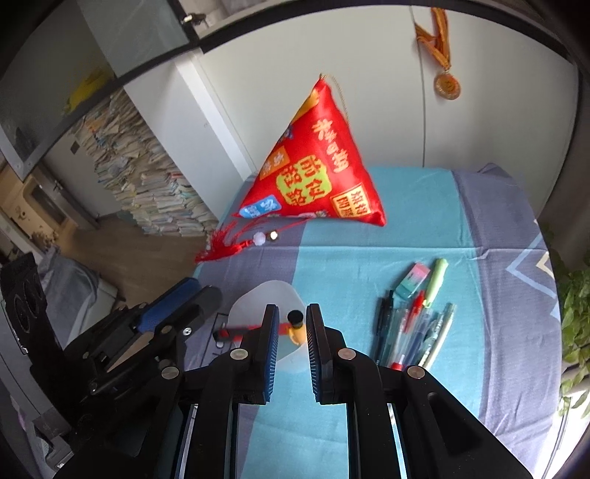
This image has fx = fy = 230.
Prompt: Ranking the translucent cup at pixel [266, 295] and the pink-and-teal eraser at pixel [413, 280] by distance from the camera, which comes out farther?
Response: the pink-and-teal eraser

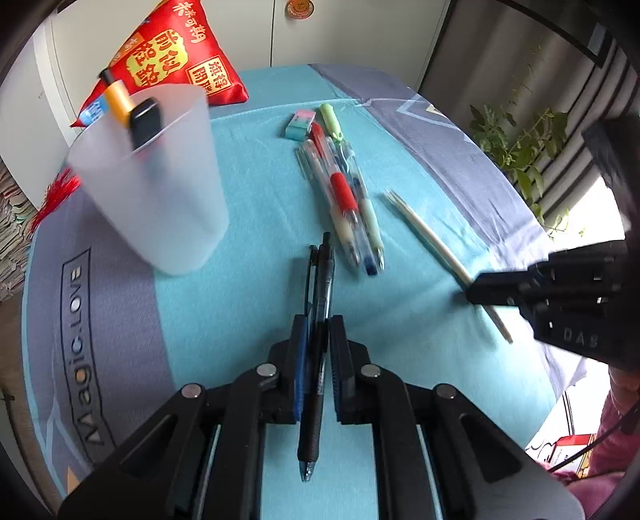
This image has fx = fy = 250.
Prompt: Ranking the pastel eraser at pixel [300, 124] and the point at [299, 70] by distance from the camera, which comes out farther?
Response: the point at [299, 70]

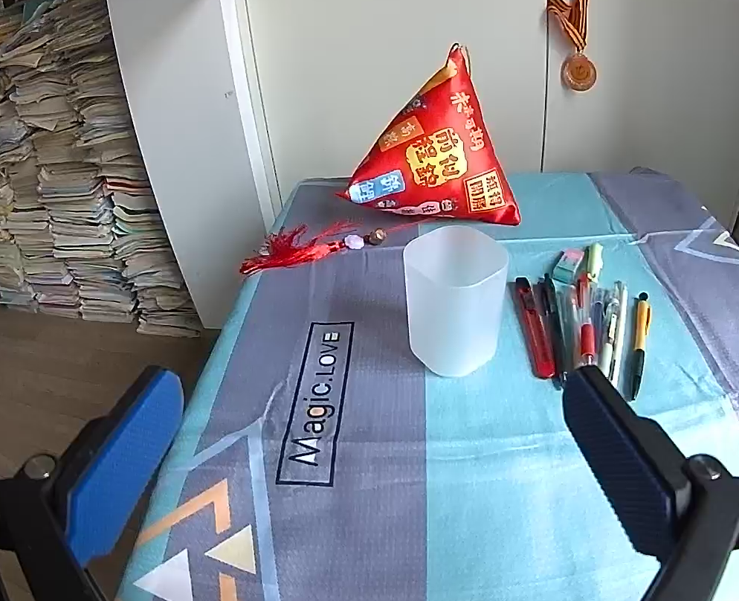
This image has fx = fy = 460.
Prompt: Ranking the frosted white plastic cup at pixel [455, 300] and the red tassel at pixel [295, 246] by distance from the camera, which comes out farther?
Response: the red tassel

